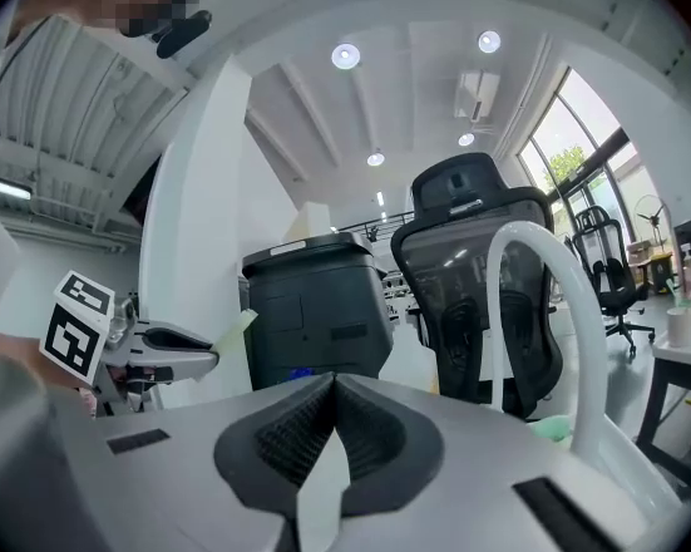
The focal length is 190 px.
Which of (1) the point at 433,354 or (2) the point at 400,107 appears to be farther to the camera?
(2) the point at 400,107

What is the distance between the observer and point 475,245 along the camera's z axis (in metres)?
0.512

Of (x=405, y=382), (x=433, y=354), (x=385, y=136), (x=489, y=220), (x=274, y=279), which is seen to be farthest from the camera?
(x=385, y=136)

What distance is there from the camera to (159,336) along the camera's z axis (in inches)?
6.74

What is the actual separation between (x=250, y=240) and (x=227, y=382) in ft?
6.080

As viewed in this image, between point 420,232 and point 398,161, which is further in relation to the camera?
point 398,161

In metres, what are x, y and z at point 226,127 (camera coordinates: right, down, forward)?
(-0.529, -0.683, 0.640)

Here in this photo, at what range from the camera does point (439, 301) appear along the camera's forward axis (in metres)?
0.611

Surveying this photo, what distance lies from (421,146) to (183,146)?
22.885ft

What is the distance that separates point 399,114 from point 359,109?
1165mm

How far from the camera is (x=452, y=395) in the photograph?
1.803ft

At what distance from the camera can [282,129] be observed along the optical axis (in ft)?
14.754

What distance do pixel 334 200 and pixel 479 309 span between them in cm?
679.5

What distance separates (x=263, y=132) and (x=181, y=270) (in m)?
5.933

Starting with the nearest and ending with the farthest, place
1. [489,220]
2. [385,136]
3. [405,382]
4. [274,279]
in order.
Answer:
[405,382]
[489,220]
[274,279]
[385,136]

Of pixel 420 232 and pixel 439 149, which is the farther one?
pixel 439 149

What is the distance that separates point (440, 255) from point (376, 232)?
5647 millimetres

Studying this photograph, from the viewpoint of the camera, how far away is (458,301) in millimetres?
580

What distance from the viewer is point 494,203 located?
1.459 feet

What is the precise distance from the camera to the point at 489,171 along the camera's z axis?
472 mm

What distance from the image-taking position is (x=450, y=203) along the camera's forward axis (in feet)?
1.626

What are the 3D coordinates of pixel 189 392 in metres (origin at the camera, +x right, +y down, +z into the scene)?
(-0.422, 0.320, 0.374)

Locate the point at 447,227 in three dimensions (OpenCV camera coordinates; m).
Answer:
(0.311, -0.147, 0.539)
